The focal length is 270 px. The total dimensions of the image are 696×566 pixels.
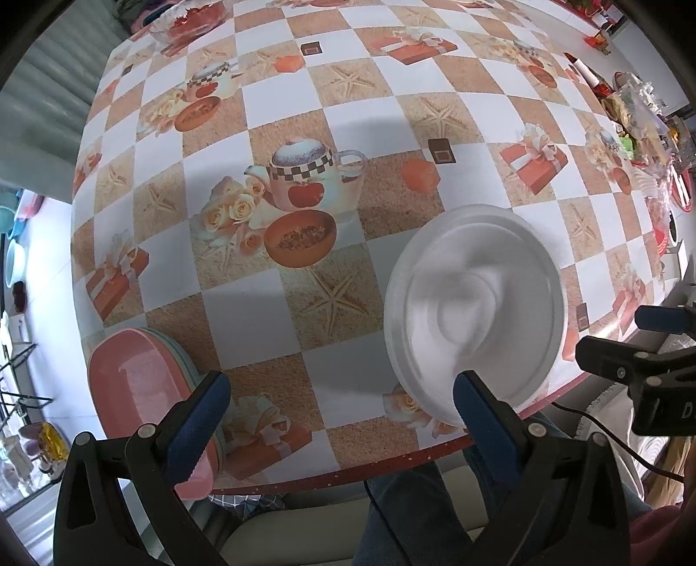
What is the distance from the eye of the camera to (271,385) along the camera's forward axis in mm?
190

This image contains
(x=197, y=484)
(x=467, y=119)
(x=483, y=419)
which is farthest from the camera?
(x=467, y=119)

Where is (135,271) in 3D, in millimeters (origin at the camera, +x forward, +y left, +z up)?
(191, 188, 23)

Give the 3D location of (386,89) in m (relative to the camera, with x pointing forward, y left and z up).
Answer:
(0.188, -0.040, 0.188)

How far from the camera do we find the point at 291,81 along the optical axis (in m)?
0.189

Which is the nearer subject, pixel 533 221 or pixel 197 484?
pixel 197 484

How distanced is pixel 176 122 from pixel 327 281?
229mm

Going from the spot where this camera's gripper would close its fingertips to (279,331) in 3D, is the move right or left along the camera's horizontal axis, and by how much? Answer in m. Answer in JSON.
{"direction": "left", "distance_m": 0.045}

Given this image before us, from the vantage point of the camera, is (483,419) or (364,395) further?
(364,395)

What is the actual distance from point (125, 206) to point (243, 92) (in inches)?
6.35

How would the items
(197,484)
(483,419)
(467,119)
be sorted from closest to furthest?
(483,419), (197,484), (467,119)

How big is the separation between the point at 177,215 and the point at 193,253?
0.133ft

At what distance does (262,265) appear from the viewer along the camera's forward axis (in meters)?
0.190

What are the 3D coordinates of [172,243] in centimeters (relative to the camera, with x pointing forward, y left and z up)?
(19.1, 14.4, 4.5)

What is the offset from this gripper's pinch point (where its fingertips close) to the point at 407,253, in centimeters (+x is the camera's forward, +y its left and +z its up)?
(0.8, -3.5, 5.8)

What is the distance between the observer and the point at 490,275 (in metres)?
0.183

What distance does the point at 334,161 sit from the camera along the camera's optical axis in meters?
0.189

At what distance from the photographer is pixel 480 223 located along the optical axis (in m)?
0.143

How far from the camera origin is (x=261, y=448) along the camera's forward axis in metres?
0.189

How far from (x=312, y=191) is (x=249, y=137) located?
80mm

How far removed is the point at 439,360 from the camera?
0.177 m

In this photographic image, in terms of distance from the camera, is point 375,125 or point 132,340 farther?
point 375,125

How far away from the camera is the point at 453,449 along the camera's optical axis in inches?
7.35

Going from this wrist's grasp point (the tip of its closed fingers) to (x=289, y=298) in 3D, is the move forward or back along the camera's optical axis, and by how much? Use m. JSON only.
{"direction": "forward", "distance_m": 0.059}

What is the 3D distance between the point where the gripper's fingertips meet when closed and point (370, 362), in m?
0.063

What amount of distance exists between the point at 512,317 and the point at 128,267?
331 millimetres

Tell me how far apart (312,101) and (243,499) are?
0.940 meters
